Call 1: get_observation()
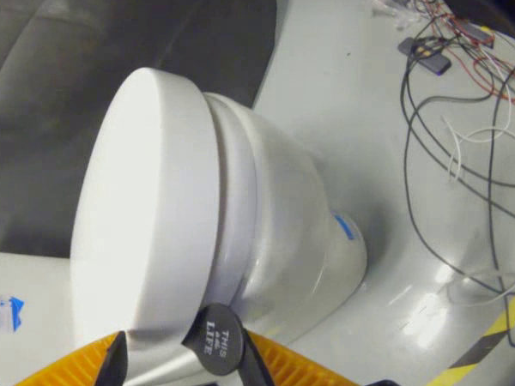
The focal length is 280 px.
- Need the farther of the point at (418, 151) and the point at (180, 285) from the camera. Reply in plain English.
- The point at (418, 151) is the more distant one.
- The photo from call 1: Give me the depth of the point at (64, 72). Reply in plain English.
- Looks like 44.9 cm.
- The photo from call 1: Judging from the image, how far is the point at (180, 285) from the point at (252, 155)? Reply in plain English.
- I get 9.7 cm.
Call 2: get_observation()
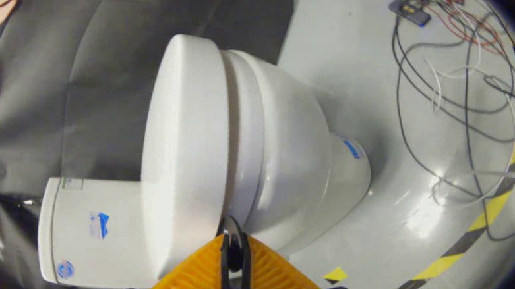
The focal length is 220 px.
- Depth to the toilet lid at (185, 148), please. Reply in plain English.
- 12.7 cm or so.
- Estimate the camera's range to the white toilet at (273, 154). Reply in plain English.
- It's about 15.6 cm away.
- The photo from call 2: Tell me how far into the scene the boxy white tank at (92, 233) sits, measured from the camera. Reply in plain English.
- I'd estimate 31.0 cm.
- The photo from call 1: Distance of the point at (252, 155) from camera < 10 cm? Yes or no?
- No.
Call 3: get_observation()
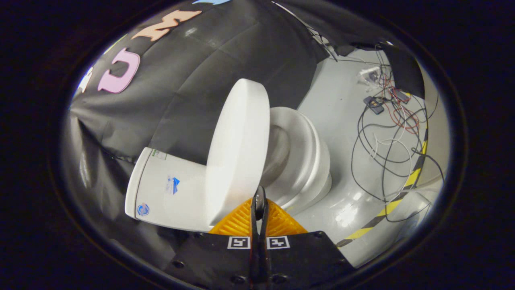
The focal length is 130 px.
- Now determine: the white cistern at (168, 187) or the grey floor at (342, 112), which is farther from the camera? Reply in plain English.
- The grey floor.
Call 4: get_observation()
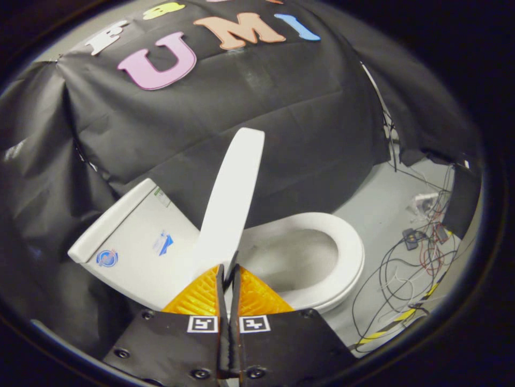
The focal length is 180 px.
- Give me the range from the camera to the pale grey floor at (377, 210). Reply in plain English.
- 78.7 cm.
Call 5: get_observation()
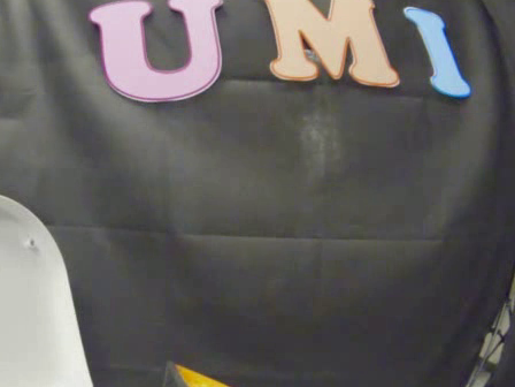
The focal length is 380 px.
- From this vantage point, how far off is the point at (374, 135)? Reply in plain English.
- 82.2 cm, roughly.
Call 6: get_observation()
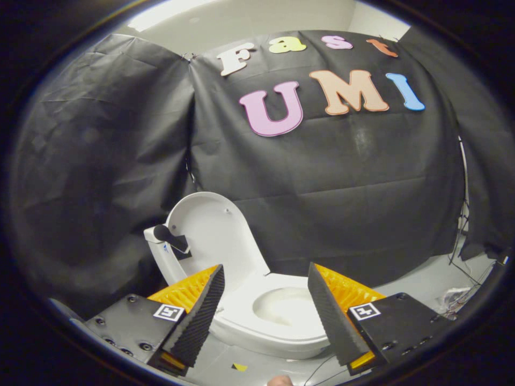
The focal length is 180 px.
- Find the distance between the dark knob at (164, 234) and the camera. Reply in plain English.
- Looks like 37.4 cm.
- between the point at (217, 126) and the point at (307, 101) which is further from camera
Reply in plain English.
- The point at (217, 126) is farther.
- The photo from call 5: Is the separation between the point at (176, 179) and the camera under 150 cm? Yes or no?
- Yes.
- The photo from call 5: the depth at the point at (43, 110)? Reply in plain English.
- About 74.3 cm.
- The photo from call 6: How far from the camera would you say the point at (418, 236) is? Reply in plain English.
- 56.5 cm.
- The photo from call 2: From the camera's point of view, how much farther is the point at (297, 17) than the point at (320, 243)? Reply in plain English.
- 19.4 cm, approximately.
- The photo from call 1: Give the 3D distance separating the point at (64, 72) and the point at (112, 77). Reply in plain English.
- It comes to 11.1 cm.
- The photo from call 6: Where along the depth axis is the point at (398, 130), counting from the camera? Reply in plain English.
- That's 55.5 cm.
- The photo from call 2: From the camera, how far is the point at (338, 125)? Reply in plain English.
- Roughly 52.2 cm.
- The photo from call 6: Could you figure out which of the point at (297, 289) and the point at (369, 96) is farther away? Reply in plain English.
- It's the point at (369, 96).
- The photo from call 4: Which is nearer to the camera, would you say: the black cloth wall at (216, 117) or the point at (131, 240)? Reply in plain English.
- the point at (131, 240)
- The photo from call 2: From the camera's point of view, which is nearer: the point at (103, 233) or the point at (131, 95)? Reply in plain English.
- Pretty sure it's the point at (103, 233).
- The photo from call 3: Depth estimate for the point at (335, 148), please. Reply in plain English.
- About 53.5 cm from the camera.
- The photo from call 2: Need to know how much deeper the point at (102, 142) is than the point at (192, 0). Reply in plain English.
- Close to 8.5 cm.
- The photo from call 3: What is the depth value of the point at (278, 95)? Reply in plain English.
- 69.9 cm from the camera.
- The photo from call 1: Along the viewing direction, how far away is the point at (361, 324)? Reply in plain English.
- Around 41.2 cm.
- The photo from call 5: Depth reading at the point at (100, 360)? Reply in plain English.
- 72.0 cm or so.
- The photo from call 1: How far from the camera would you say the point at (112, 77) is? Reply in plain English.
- It's about 52.2 cm away.
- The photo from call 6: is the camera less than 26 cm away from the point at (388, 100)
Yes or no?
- No.
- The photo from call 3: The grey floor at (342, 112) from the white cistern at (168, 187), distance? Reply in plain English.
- approx 83.7 cm
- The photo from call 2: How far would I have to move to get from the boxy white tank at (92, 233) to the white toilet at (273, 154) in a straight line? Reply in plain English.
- Straight line: 42.7 cm.
